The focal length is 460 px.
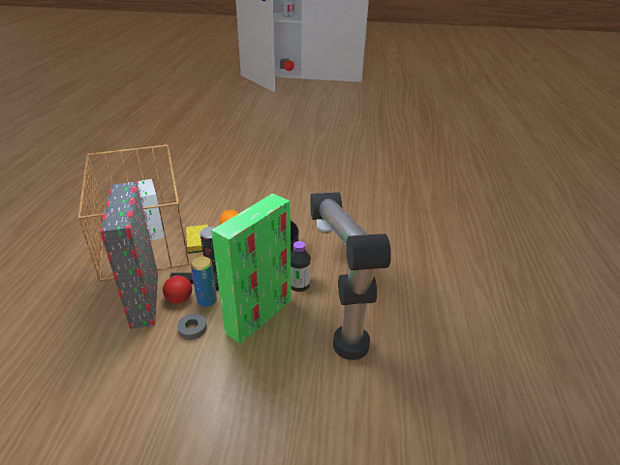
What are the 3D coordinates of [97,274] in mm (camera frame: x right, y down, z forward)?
(-585, 116, 1264)

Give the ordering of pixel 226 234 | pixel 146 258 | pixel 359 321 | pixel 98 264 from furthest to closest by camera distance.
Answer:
pixel 98 264, pixel 146 258, pixel 359 321, pixel 226 234

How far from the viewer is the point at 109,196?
1.079 m

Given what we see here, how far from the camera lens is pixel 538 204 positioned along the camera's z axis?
5.418 ft

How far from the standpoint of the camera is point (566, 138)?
213.3cm

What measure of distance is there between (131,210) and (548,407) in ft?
3.305

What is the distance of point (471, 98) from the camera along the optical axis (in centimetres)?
254.5

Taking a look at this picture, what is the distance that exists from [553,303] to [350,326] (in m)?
0.605

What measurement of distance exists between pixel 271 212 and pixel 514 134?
160.9cm

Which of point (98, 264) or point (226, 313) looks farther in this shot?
point (98, 264)

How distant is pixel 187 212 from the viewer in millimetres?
1568

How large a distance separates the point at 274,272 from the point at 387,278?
36.7cm

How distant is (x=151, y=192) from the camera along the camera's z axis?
1.362 meters

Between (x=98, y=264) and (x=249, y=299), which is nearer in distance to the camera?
(x=249, y=299)

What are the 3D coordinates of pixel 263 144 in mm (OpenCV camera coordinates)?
(-206, -384, 2012)

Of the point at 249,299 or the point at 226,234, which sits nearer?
the point at 226,234

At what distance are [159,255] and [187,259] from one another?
0.109 meters

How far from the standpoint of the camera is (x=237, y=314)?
3.449 feet

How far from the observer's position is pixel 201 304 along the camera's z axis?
1.200 metres

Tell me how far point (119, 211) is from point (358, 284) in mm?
554

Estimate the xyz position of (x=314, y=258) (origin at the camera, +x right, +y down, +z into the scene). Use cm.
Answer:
(1.3, 7.7, 138.1)

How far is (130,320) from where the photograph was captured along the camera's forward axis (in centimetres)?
112.4

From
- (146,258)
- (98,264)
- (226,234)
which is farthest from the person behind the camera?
(98,264)
